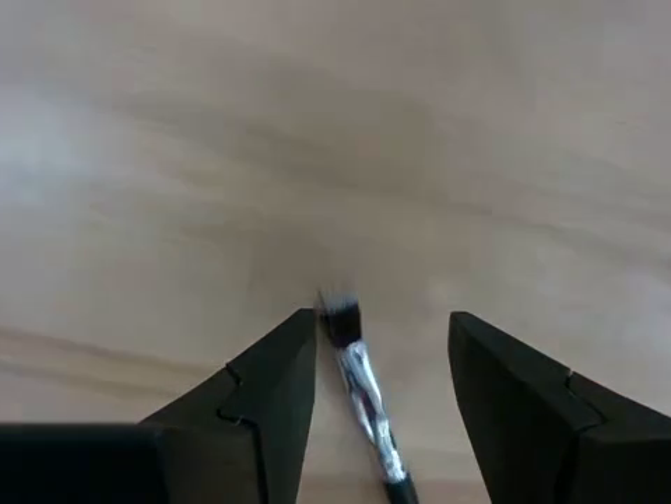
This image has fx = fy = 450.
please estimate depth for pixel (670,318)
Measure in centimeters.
Approximately 13.6 centimeters
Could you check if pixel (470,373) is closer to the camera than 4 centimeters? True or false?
False
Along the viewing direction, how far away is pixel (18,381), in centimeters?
Approximately 11.0 centimeters
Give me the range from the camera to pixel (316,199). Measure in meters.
Approximately 0.112 meters
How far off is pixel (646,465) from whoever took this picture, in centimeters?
Approximately 4.4 centimeters
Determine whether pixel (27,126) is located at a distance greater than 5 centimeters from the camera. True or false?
True
